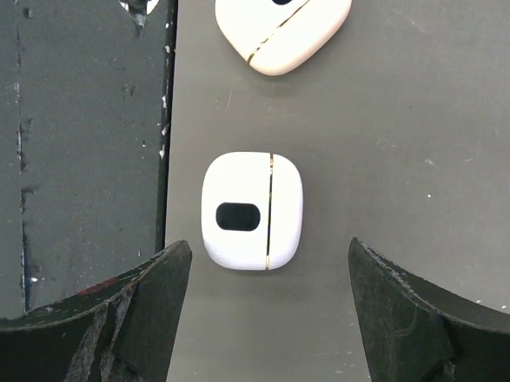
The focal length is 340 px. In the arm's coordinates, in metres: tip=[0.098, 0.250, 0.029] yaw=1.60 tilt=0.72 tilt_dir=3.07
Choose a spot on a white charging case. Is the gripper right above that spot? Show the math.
White charging case: pixel (252, 198)
Spot straight below the gripper: (269, 249)
Error right in the picture ≈ -0.007 m
Error up in the picture ≈ 0.023 m
Picture right, in the arm's axes = (cos(yaw), sin(yaw)) = (cos(1.60), sin(1.60)) = (-0.029, 1.000)
Picture up, in the arm's axes = (-sin(yaw), cos(yaw)) = (-1.000, -0.029)
Move = error right × picture right + error up × picture up = -0.007 × (-0.029, 1.000) + 0.023 × (-1.000, -0.029) = (-0.023, -0.008) m
New position = tip + move = (0.098, 0.250) + (-0.023, -0.008) = (0.075, 0.242) m
Length of the move = √((-0.023)² + (-0.008)²) = 0.024 m
Lined up (within 0.02 m)? 0.024 ≥ 0.02, so no
